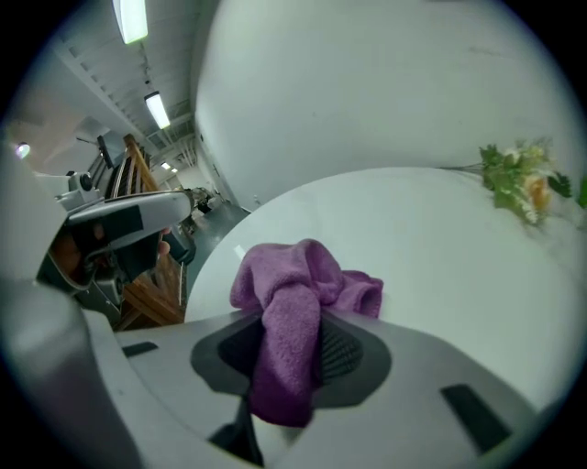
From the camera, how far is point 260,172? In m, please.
1.184 m
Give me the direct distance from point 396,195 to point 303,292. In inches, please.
10.0 in
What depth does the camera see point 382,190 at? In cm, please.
24.9 cm
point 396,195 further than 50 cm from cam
No
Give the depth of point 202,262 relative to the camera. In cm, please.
169.0 cm
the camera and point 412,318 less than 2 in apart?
No
